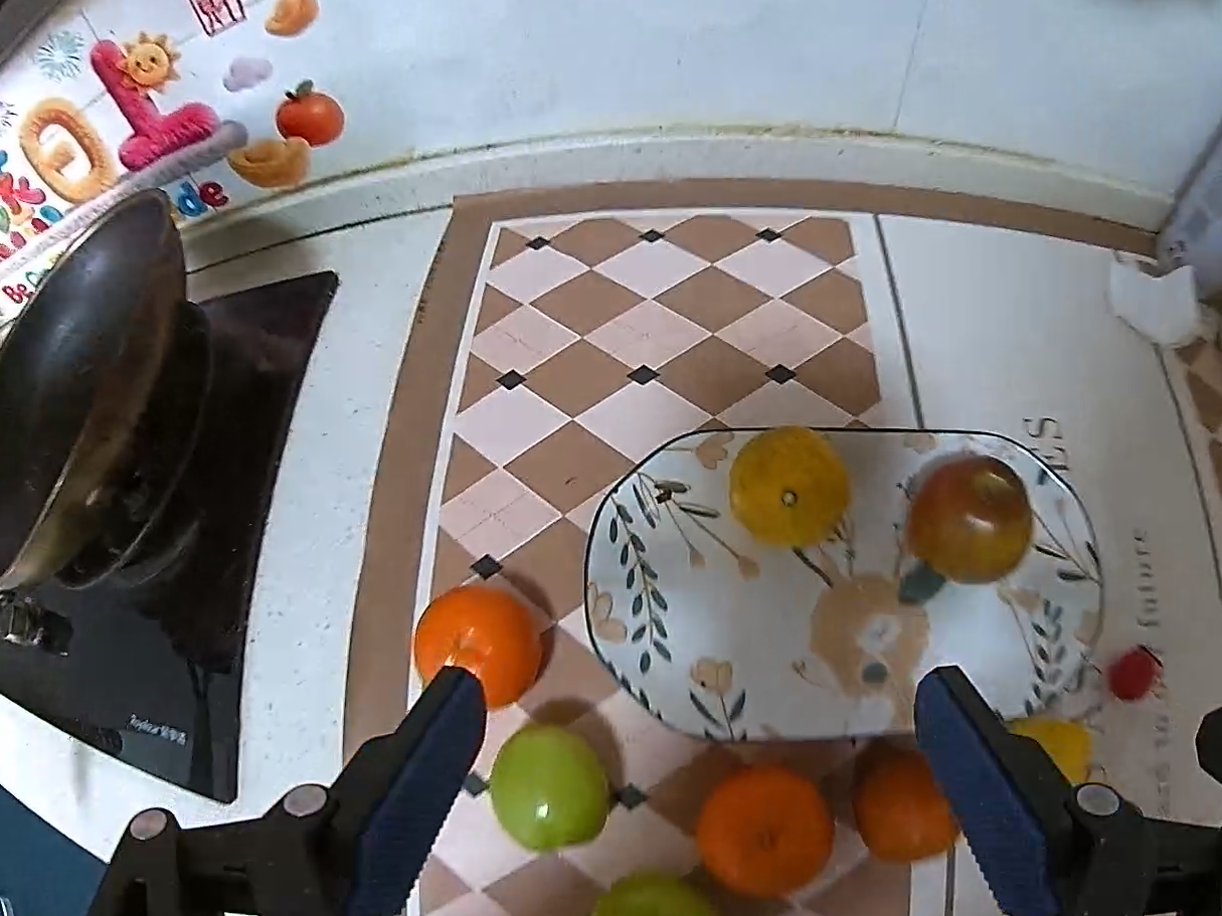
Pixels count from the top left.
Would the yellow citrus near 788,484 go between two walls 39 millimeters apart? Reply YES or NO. NO
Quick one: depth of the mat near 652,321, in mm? 382 millimeters
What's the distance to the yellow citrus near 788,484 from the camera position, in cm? 27.3 centimeters
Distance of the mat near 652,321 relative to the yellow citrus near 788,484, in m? 0.168 meters
